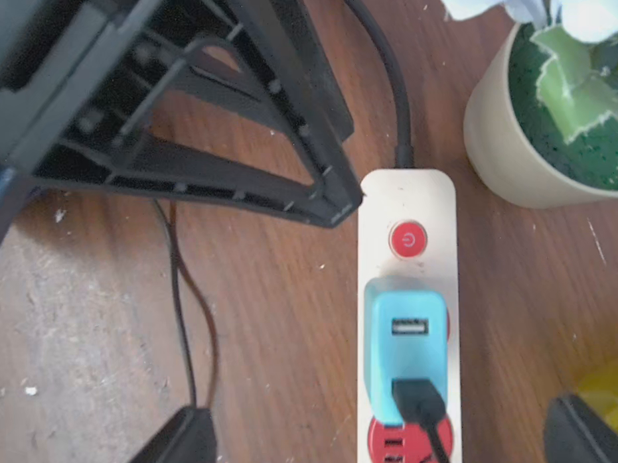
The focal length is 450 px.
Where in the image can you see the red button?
(408, 239)

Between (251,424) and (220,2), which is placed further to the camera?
(251,424)

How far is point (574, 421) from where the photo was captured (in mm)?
83

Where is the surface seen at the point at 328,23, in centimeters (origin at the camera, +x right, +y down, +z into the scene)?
(1.2, -11.3, 24.6)

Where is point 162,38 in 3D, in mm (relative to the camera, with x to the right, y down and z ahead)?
(-31, -40, 97)

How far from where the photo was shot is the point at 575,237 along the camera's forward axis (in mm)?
231

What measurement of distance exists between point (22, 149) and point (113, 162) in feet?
0.062

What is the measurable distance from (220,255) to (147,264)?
38mm

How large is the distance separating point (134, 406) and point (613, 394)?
21.9 cm

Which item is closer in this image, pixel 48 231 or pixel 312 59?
pixel 312 59

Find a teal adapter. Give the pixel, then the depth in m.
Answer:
(403, 343), 0.175 m

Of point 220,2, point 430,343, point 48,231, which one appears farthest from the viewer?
point 48,231

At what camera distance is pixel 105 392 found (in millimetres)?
249

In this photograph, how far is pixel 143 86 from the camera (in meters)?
0.105

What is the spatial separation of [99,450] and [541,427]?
0.727ft

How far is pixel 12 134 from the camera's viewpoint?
10.1cm

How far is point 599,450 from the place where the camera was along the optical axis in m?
0.075

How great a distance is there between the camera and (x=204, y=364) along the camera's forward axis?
0.803 ft

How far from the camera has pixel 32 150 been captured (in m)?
0.104
